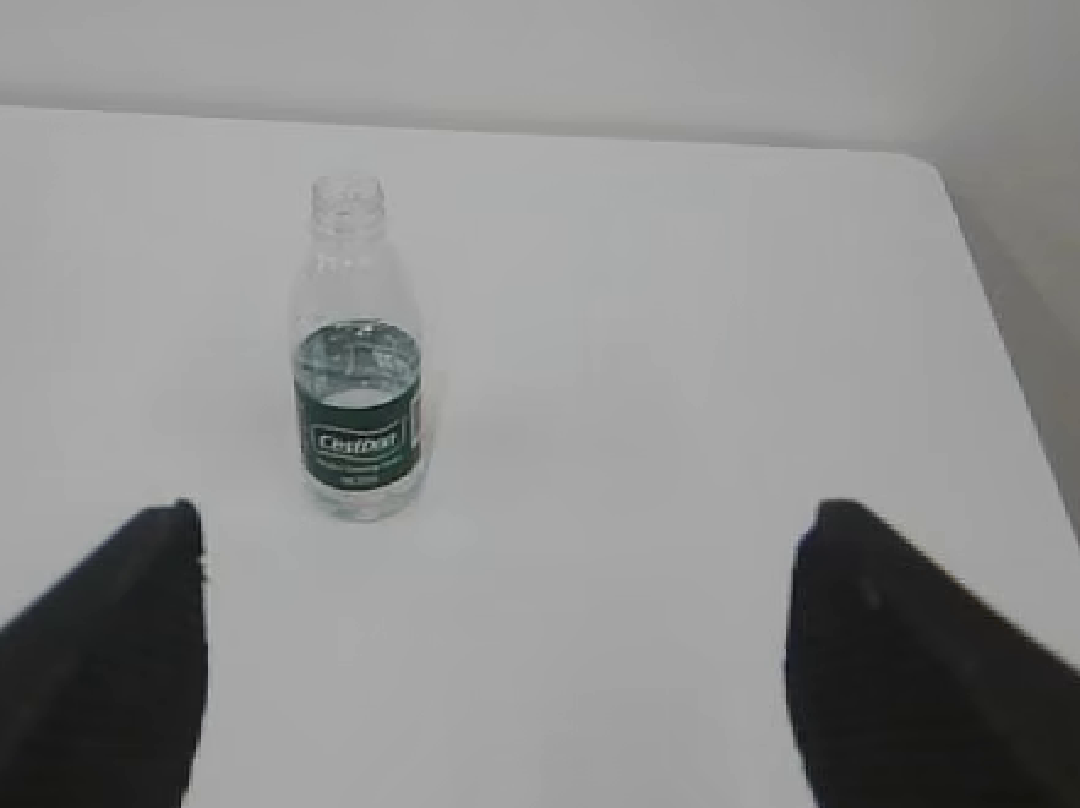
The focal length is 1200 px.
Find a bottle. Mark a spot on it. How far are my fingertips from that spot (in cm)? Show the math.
Where the fingertips would meet: at (488, 542), depth ≈ 12.1 cm
Bottle: at (356, 329), depth ≈ 51.0 cm
Forward = object depth - fingertip depth = 51.0 - 12.1 = 38.9 cm
Right of the fingertips ≈ -6.0 cm
Down from the fingertips ≈ -0.9 cm
Straight-line distance = sqrt(forward^2 + right^2 + down^2) = sqrt(38.9^2 + (-6.0)^2 + (-0.9)^2) = 39.4 cm
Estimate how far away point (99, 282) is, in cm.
70.5
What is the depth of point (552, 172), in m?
0.794
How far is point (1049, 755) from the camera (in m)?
0.074
